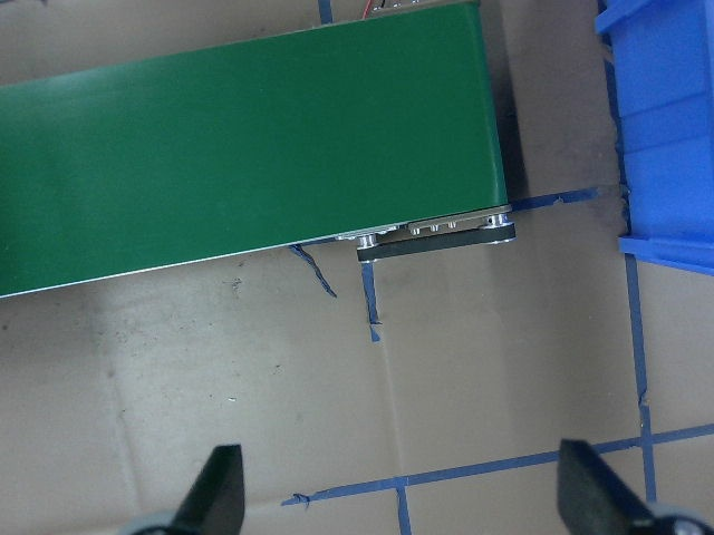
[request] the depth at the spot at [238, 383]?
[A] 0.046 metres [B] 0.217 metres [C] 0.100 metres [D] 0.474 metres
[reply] [D]
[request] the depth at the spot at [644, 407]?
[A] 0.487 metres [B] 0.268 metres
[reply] [A]
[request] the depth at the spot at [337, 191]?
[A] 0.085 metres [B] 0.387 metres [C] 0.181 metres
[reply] [B]
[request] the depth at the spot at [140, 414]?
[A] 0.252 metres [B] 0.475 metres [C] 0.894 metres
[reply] [B]
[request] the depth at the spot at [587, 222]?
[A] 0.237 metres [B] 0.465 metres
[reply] [B]
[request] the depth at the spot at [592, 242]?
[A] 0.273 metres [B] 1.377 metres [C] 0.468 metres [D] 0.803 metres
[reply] [C]
